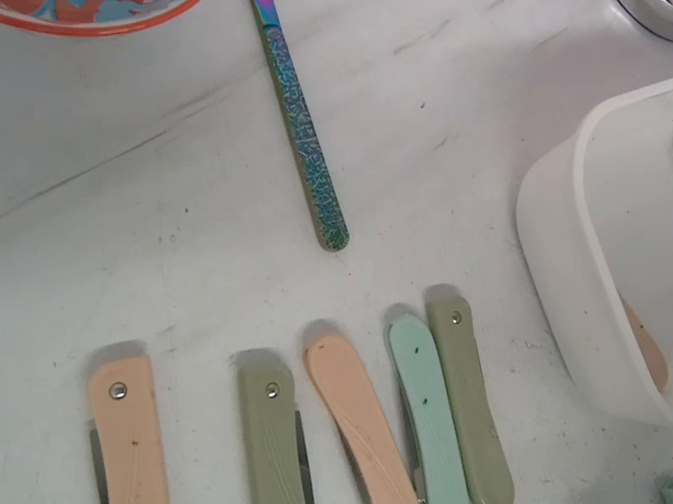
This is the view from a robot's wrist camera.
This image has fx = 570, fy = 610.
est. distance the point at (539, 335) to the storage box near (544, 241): 5 centimetres
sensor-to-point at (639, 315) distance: 33 centimetres
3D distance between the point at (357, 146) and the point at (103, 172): 11 centimetres
